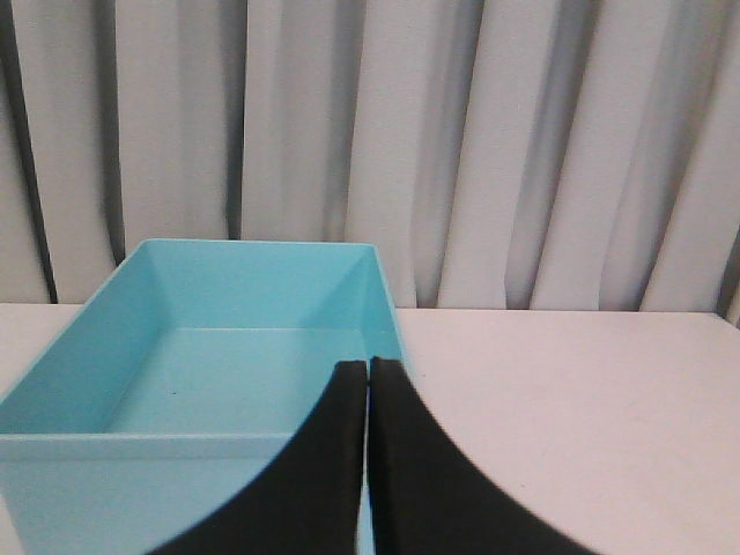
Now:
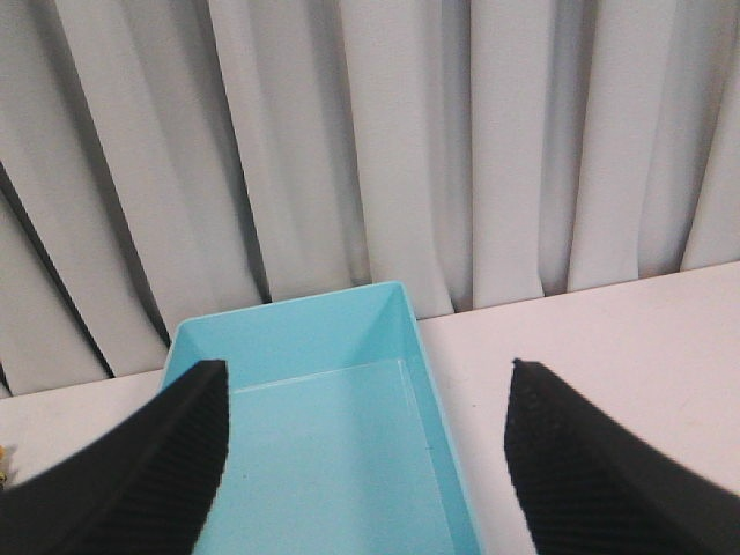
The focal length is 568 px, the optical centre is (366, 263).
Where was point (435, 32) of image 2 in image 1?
[448, 17]
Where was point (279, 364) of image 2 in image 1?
[234, 309]
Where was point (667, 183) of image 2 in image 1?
[635, 219]
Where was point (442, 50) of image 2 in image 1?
[451, 36]
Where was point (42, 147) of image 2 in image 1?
[59, 32]
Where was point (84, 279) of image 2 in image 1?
[60, 180]
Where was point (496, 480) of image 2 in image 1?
hidden
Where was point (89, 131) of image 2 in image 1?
[108, 34]
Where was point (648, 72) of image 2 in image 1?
[630, 98]
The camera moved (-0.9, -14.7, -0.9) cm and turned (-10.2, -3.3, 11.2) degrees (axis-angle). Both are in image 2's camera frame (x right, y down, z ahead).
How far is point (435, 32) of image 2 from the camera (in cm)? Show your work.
In image 1: (448, 17)
Lens distortion: small
Without the rotation = (448, 17) rotated by (10.2, 3.3, -11.2) degrees = (426, -133)
Disparity in y = -133 − 32 = -165 px
Pixels from centre = -133 − 263 = -396 px
Depth = (focal length × move down − pixels from centre × move ahead) / disparity = (568 × (-14.7) − (-396) × (-0.9)) / (-165) = (-8349.6 − 356.4) / (-165) = -8706 / (-165) = 52.8 cm
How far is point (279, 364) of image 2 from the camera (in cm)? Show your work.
In image 1: (234, 309)
Lens distortion: small
Without the rotation = (234, 309) rotated by (10.2, 3.3, -11.2) degrees = (270, 230)
Disparity in y = 230 − 364 = -134 px
Pixels from centre = 230 − 263 = -33 px
Depth = (focal length × move down − pixels from centre × move ahead) / disparity = (568 × (-14.7) − (-33) × (-0.9)) / (-134) = (-8349.6 − 29.7) / (-134) = -8379.3 / (-134) = 62.5 cm
